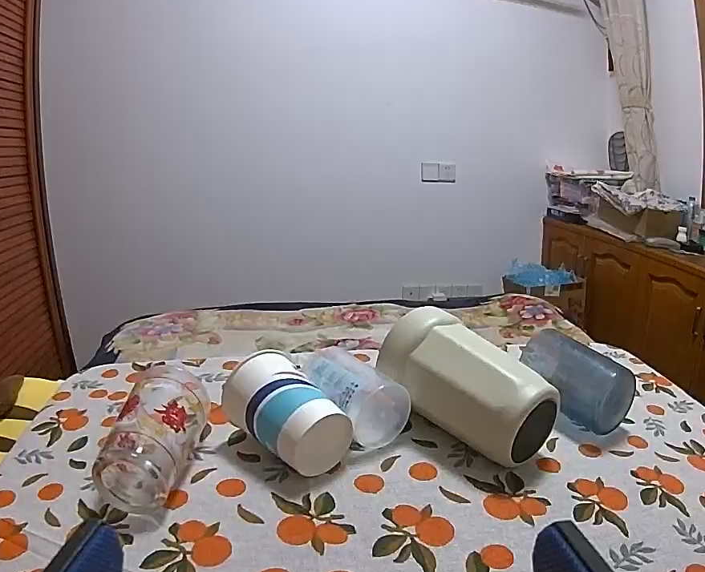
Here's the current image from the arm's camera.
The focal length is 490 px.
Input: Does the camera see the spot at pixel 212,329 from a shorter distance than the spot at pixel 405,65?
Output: Yep
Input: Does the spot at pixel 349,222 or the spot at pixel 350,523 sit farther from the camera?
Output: The spot at pixel 349,222
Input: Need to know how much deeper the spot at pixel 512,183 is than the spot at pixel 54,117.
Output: Around 0.46m
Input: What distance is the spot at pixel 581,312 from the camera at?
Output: Around 2.02m
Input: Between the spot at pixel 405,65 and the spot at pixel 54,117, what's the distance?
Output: Around 1.64m
